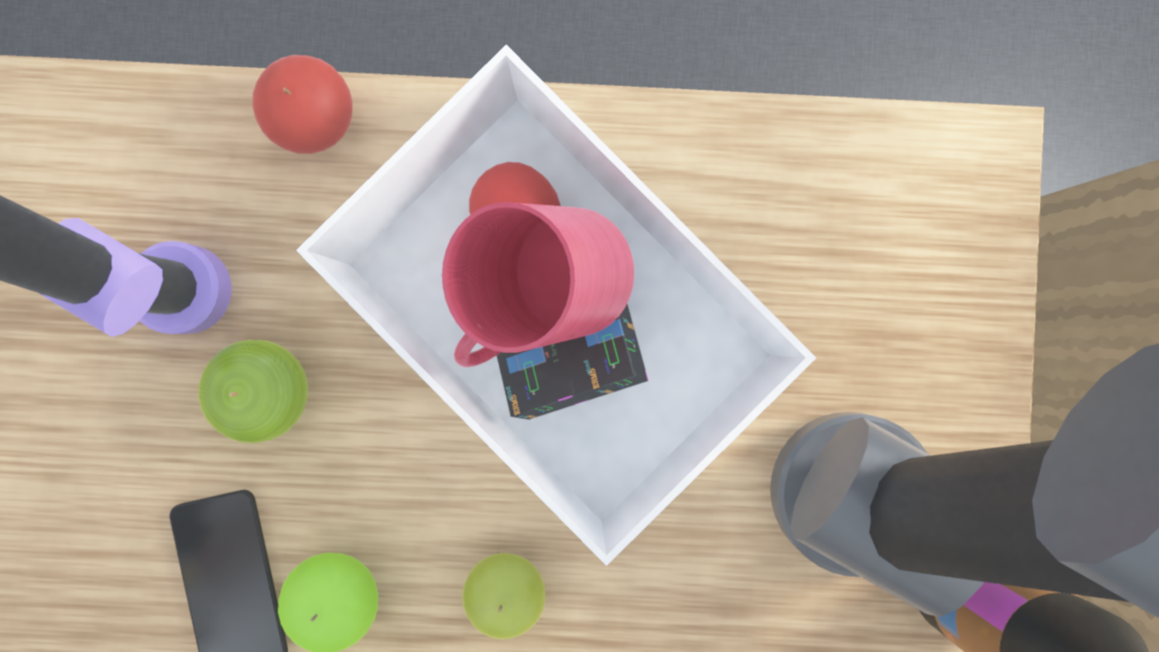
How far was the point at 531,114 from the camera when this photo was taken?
73.9cm

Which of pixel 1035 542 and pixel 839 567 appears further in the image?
pixel 839 567

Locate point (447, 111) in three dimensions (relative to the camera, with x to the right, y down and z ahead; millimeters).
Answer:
(-90, -146, 621)

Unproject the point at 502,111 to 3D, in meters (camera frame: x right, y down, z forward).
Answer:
(-0.062, -0.172, 0.728)

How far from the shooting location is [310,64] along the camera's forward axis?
68.3 centimetres

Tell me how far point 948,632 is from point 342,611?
448 millimetres

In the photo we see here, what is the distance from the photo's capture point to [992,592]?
623 mm

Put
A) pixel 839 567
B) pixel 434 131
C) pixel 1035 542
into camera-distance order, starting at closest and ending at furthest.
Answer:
pixel 1035 542 → pixel 434 131 → pixel 839 567

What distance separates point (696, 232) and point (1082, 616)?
0.378 metres

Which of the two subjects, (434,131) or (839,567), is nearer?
(434,131)

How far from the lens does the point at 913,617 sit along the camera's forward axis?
0.735 meters

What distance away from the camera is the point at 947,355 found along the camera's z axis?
2.424 ft

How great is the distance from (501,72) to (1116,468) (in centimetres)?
46.1

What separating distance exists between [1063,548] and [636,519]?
330 millimetres

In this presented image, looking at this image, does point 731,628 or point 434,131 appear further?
point 731,628

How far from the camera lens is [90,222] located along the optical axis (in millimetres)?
740

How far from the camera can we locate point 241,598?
0.727 meters

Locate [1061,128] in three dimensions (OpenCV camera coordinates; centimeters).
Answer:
(72.4, -29.6, 136.7)

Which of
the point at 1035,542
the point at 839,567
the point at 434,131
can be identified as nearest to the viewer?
the point at 1035,542

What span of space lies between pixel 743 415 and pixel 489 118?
0.303 meters

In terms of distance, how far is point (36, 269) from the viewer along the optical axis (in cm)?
49.3

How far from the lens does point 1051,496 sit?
1.201ft

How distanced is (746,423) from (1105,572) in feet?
1.002
